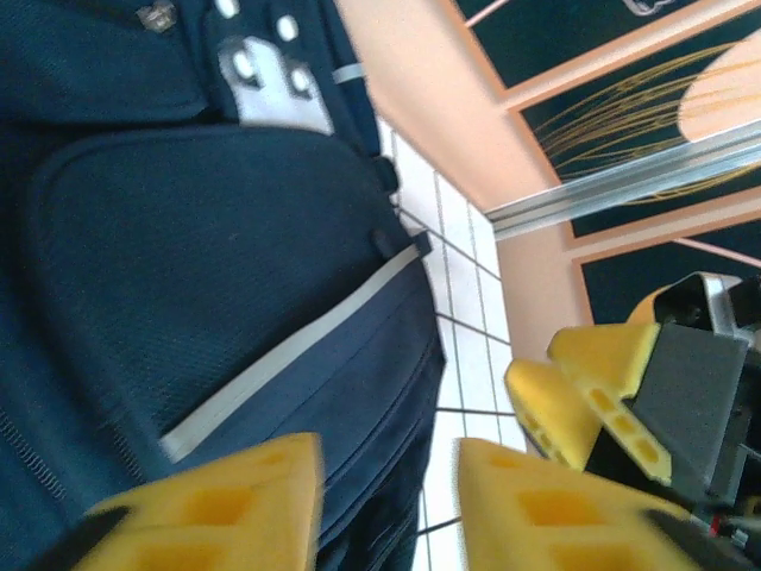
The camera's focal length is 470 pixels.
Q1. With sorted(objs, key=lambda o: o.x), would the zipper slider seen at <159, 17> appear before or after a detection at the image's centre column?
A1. Before.

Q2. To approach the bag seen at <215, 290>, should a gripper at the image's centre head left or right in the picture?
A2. Left.

